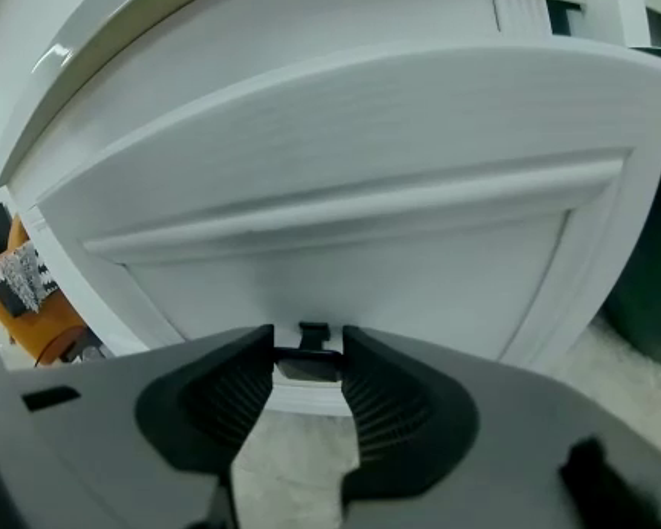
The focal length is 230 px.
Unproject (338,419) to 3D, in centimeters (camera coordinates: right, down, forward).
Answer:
(2.7, 39.5, 55.7)

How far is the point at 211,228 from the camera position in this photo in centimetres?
7.1

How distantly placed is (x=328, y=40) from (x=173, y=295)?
0.186 metres

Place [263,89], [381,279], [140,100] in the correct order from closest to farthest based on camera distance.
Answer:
1. [263,89]
2. [381,279]
3. [140,100]

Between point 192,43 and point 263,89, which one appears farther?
point 192,43

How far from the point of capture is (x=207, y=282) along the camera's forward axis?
9.8 centimetres

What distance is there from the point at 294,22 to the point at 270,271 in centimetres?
16.6

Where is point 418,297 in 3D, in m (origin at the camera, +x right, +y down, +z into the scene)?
(0.036, 0.014, 0.094)

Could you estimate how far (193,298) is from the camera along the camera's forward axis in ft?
0.343

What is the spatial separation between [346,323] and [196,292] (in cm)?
7.2

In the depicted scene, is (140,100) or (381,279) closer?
(381,279)

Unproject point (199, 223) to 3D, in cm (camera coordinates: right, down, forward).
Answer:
(-4.5, -1.3, 7.2)

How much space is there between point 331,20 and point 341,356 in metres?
0.203

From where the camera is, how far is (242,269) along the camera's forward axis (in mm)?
92

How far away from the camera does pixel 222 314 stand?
0.358ft

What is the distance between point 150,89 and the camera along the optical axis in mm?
132

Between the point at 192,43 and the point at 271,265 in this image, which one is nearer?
the point at 271,265

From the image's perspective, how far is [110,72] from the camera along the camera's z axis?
0.117m

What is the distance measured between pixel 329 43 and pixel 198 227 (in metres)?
0.149

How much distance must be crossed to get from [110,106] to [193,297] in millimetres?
235

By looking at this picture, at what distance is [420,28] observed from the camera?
100 mm

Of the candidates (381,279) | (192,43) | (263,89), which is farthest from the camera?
(192,43)

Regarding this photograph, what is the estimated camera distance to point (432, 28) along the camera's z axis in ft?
0.323
